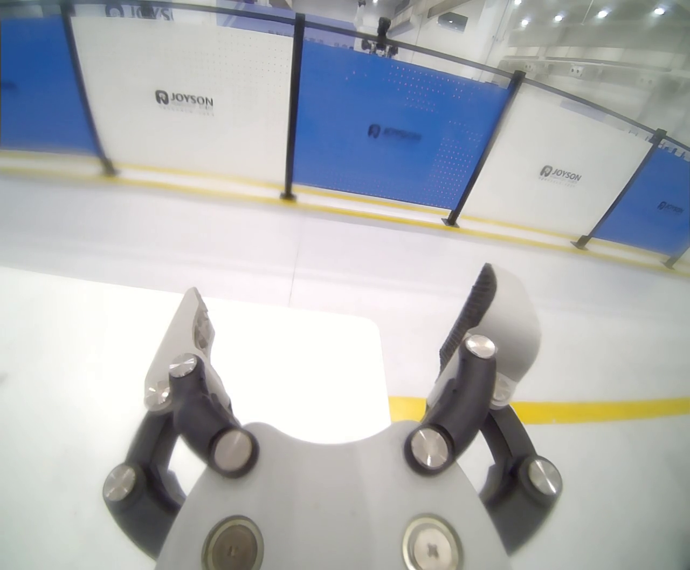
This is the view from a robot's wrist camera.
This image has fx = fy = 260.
Operator: Estimate depth: the point at <612, 198>. (in centimeters) A rough figure will do. Number only.
Robot: 227
Operator: depth of the point at <394, 135>
(in centimeters) A rough figure will do. Number only.
Robot: 187
Operator: What is the distance between the camera and the point at <269, 207> (centimeters)? A rough figure will do. Number only.
Robot: 191
Operator: Check whether the point at <364, 306> lies at a greater depth than the point at <78, 175>. Yes or no?
Robot: no
Operator: I need to know if the point at <270, 22> is closer than 100 cm to the camera. Yes or no?
Robot: no
Operator: What's the length of the vector from the point at <270, 22> to the point at <597, 198> (centimeters)? A rough figure will do. Number only.
Robot: 301
